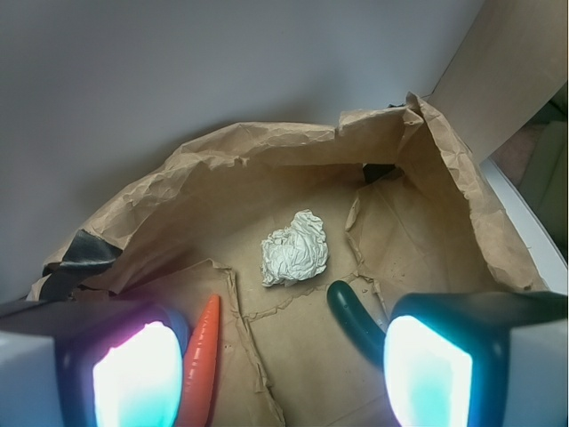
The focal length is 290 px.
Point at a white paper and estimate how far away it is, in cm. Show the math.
Pixel: (295, 248)
Edges: (262, 253), (326, 242)
Size in pixels = sqrt((326 - 262)^2 + (253 - 242)^2) = 65 px
Physical size ≈ 4.8 cm
Distance = focal length * physical size / size in pixels = 290 * 4.8 / 65 = 21.4 cm
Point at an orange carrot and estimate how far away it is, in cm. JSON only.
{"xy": [201, 365], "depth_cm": 19.9}
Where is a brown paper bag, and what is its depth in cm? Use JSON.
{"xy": [426, 231], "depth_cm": 23.4}
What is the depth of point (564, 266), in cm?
23.7
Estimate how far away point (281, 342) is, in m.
0.222
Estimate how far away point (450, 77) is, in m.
0.233
